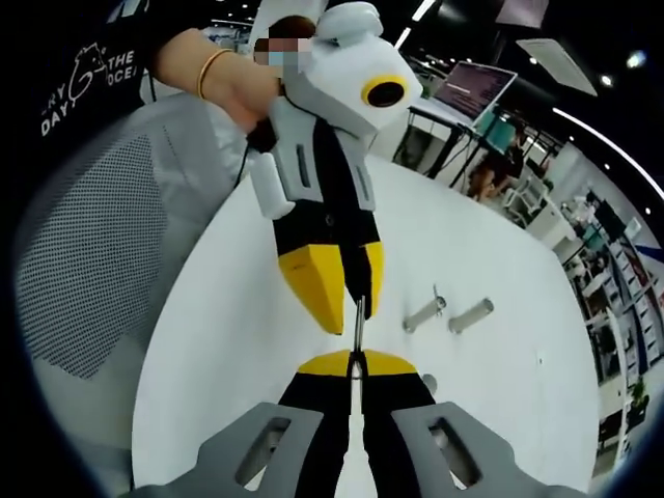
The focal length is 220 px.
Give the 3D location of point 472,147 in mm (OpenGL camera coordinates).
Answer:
(1128, 941, -1565)

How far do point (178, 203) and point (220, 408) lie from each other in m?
0.237

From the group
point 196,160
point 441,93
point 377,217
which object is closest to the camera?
point 196,160

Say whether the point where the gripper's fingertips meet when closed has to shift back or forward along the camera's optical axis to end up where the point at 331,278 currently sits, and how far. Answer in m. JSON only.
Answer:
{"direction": "back", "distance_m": 0.020}

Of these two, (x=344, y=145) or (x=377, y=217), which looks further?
(x=377, y=217)

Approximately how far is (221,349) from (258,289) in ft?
0.243

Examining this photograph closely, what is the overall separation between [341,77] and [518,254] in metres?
0.622

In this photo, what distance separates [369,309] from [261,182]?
0.314ft

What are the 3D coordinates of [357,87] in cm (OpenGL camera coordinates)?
(0.6, 9.1, -9.5)

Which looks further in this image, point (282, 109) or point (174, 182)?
point (174, 182)

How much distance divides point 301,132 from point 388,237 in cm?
24.2

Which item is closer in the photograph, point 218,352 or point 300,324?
point 218,352

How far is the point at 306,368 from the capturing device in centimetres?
8.4

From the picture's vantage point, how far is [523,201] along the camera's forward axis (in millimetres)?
2748

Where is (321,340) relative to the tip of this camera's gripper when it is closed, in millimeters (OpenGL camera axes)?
(-28, -23, -75)

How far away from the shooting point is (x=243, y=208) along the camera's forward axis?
27.7cm

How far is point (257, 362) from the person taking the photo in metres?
0.167

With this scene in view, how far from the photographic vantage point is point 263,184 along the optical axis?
0.331ft

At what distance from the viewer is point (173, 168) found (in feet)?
0.638

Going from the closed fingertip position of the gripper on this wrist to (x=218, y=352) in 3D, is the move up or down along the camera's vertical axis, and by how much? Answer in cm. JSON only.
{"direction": "down", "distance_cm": 2.8}

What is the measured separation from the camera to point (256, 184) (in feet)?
0.339

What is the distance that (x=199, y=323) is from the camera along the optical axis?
0.168m

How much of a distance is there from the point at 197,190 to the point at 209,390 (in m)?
0.246

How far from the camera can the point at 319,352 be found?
0.191 metres

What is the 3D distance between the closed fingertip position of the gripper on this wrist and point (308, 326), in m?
0.091

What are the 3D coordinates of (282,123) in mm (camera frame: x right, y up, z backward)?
(-34, 68, -99)

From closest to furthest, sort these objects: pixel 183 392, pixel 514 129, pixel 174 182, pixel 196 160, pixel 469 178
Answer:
1. pixel 183 392
2. pixel 174 182
3. pixel 196 160
4. pixel 514 129
5. pixel 469 178
